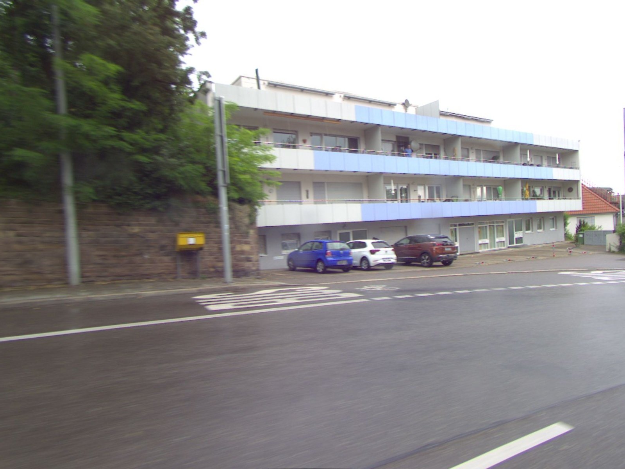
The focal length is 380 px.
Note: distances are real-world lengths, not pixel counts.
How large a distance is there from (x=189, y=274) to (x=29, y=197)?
4.89 m

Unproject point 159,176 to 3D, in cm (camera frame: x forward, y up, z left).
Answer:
(1251, 179, 498)

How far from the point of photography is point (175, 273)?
12.7 meters

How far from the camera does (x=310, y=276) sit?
1356 centimetres

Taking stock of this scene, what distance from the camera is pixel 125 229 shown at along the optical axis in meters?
12.0

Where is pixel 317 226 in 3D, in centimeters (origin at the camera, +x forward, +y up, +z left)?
(2249, 43, -28)

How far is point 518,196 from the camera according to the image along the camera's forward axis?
31822 millimetres

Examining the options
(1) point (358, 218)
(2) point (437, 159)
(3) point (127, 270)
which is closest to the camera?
(3) point (127, 270)

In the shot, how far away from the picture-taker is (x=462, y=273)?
47.7ft

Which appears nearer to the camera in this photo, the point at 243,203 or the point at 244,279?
the point at 244,279

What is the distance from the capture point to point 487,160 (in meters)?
32.1

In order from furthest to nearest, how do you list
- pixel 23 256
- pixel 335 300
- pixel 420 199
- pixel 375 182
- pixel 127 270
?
pixel 420 199 → pixel 375 182 → pixel 127 270 → pixel 23 256 → pixel 335 300

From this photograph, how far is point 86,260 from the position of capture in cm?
1138

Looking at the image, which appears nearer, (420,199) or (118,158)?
(118,158)

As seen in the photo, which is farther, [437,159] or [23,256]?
[437,159]

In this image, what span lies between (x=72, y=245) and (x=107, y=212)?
4.63 ft

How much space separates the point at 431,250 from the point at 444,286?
8.08 meters

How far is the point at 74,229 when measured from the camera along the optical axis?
1111 cm

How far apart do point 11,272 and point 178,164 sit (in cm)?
525

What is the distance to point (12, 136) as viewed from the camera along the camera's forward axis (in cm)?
1053

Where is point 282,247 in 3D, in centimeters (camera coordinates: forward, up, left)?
(2137, -69, 168)

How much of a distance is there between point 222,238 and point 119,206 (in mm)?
3435

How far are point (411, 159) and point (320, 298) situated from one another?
1797 centimetres
